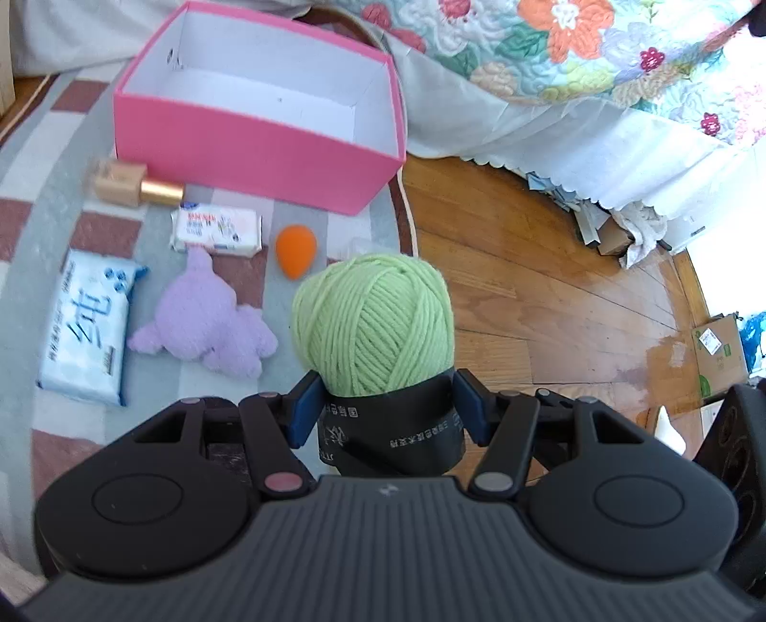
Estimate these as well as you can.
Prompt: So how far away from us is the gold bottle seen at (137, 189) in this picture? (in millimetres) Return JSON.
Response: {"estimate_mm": 260}

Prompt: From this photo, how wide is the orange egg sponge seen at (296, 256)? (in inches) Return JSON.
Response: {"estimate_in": 1.6}

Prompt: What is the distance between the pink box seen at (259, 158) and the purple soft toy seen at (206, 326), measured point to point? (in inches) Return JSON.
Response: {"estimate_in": 6.4}

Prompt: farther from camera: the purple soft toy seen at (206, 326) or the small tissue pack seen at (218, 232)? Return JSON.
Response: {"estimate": "small tissue pack"}

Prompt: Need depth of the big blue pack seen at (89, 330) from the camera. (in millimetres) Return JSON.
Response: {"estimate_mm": 206}

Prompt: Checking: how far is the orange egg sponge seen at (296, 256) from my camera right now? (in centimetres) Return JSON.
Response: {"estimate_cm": 32.5}

